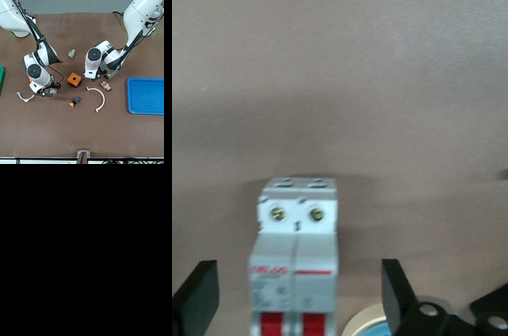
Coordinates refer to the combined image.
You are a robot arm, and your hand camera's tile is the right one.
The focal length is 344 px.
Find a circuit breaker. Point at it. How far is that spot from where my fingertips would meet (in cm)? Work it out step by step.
Where the fingertips would meet: pixel (299, 271), depth: about 16.4 cm
Circuit breaker: pixel (295, 278), depth: about 13.8 cm
Ahead = object depth - fingertip depth = 13.8 - 16.4 = -2.6 cm
Right of the fingertips: about 0.0 cm
Down from the fingertips: about -0.6 cm
Distance = sqrt(ahead^2 + right^2 + down^2) = sqrt((-2.6)^2 + 0.0^2 + (-0.6)^2) = 2.7 cm
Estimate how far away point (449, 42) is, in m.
0.180
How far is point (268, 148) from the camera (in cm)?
19.4
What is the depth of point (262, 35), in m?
0.182
